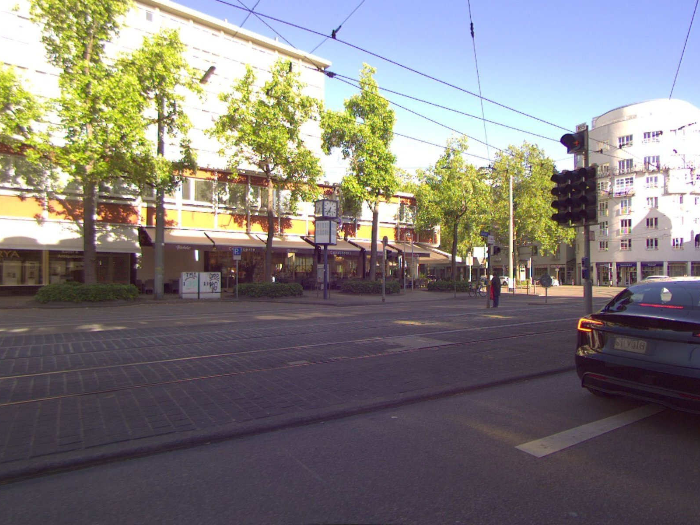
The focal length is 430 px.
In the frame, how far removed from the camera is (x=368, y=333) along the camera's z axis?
9.48 metres

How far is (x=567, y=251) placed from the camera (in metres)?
76.5

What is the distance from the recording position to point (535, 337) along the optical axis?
8890 mm

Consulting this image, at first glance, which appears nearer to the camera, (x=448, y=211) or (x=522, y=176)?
(x=448, y=211)

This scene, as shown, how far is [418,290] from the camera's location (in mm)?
31052

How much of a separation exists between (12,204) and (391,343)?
23281 mm

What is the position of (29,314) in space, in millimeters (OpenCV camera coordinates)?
(-11333, 1768, 15368)

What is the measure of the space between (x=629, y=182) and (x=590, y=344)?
68270 mm

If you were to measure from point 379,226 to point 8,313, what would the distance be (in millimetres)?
25733

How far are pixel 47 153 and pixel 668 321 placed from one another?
24.8 m

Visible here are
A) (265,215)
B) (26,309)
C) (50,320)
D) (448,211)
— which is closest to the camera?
(50,320)

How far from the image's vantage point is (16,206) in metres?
22.4

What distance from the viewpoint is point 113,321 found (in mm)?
12592

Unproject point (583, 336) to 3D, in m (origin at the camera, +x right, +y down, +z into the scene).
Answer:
(2.40, 0.73, 4.40)

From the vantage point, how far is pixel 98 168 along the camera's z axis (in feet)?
60.3

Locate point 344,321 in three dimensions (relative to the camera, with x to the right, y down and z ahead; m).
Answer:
(-0.13, 1.52, 11.59)

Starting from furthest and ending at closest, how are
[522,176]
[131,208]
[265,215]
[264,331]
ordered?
[522,176] → [265,215] → [131,208] → [264,331]

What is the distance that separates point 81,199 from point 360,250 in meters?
20.7

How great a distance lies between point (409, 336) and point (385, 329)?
42.5 inches

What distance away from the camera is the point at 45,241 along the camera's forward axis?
72.8 feet

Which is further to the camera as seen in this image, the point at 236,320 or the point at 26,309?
the point at 26,309

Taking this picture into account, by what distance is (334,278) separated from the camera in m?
34.8

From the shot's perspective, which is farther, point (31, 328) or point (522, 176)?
point (522, 176)
